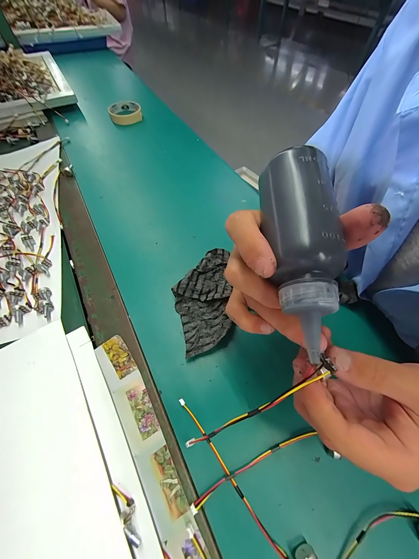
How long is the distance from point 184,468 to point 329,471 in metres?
0.143

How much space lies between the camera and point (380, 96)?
210mm

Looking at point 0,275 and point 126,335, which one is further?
point 0,275

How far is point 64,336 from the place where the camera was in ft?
0.877

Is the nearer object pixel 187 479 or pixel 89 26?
pixel 187 479

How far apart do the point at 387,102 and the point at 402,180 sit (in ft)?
0.251

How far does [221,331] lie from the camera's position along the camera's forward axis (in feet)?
0.909

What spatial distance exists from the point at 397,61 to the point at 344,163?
87 mm

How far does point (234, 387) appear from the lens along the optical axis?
25.8 cm

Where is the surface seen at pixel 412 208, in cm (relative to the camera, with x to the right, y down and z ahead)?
(18.2, -6.4, 19.9)

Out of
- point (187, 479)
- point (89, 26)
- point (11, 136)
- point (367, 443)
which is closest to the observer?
point (367, 443)

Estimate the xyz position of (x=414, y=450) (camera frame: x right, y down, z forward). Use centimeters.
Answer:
(11.5, 9.6, 12.5)

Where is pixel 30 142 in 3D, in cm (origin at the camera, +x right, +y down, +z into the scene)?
(-45.7, -35.0, 56.6)

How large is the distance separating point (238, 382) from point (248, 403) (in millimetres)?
23

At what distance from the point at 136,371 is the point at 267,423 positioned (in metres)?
0.156

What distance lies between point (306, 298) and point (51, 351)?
0.287 m

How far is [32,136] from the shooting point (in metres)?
0.575

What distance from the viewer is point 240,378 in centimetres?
26.2

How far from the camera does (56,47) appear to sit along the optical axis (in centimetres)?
90.3

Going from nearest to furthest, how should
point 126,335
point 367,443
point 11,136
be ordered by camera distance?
point 367,443 < point 126,335 < point 11,136

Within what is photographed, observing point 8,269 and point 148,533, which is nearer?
point 148,533

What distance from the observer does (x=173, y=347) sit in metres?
0.284

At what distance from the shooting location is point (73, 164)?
0.492 m
